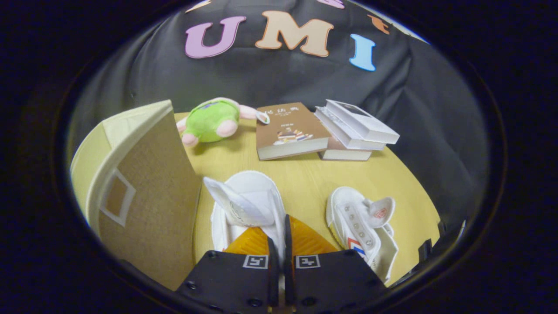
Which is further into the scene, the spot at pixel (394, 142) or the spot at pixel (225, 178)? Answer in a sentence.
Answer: The farther one is the spot at pixel (394, 142).
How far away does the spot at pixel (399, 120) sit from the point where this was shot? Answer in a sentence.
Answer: The depth is 26.2 inches.
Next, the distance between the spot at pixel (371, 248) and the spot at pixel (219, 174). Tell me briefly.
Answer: Roughly 11.7 inches.
